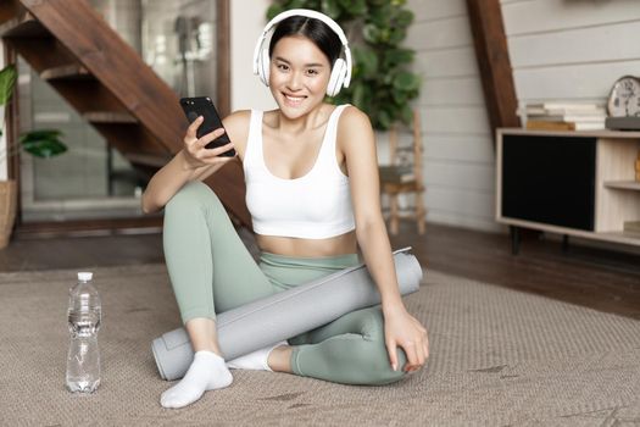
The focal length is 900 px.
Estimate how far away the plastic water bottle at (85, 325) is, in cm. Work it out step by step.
Edges: (83, 271), (83, 393)
Real size ≈ 25.4 cm
Size in pixels = 393 - 271 = 122 px
Distance = focal length · real size / size in pixels = 900 · 25.4 / 122 = 187.4 cm
